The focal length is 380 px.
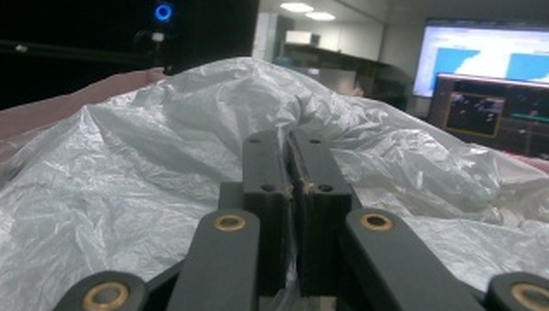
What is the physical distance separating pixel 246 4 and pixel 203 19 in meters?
0.212

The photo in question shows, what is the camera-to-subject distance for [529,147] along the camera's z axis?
168.7cm

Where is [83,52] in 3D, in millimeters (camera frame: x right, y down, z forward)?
(-631, -341, 1186)

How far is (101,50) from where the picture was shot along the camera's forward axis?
4.074 feet

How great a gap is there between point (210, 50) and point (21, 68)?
65.1cm

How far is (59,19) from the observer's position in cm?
112.0

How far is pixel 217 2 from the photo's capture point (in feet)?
4.569

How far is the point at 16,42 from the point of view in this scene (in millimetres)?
1050

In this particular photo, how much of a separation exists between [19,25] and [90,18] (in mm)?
215

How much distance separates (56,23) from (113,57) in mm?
206

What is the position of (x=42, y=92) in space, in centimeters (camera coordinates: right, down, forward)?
(-74.2, -20.2, 114.0)

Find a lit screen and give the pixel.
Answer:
[511, 61]

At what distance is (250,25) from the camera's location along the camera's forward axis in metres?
1.529

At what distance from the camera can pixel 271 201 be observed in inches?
3.29

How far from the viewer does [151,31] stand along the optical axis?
1.345 metres
